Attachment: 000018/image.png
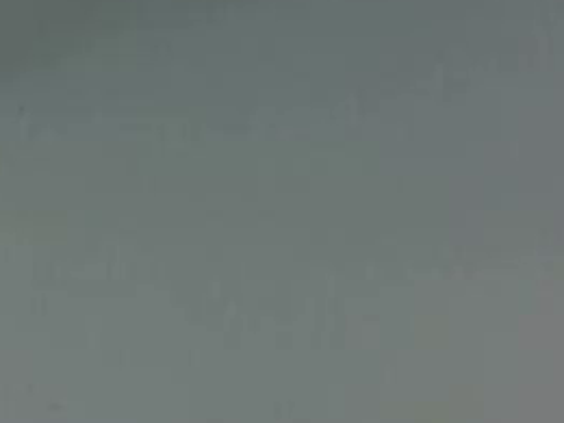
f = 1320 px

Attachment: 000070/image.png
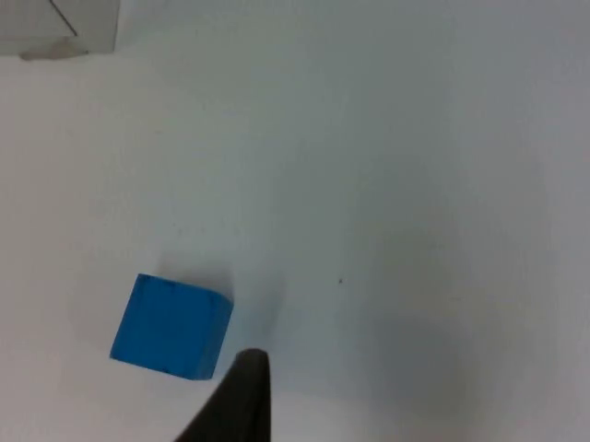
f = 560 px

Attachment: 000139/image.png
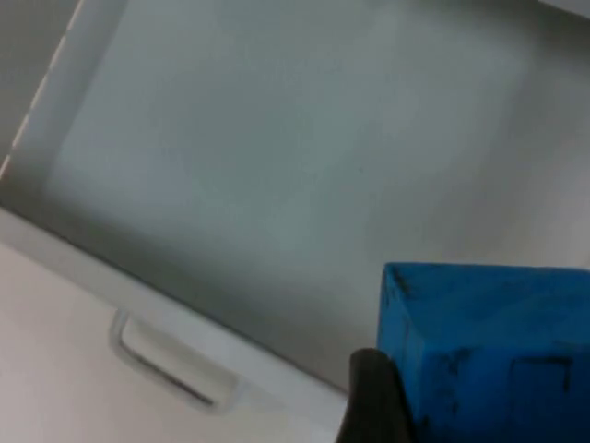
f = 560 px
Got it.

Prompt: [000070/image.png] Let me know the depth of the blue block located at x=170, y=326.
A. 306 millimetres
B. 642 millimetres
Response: A

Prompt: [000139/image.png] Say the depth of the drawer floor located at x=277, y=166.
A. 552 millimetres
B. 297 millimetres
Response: B

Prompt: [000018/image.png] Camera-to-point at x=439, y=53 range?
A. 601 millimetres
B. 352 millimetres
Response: A

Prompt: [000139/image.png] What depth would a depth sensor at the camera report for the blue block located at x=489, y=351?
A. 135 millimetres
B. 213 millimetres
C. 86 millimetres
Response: C

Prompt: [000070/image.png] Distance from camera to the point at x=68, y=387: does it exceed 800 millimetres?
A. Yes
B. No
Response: B

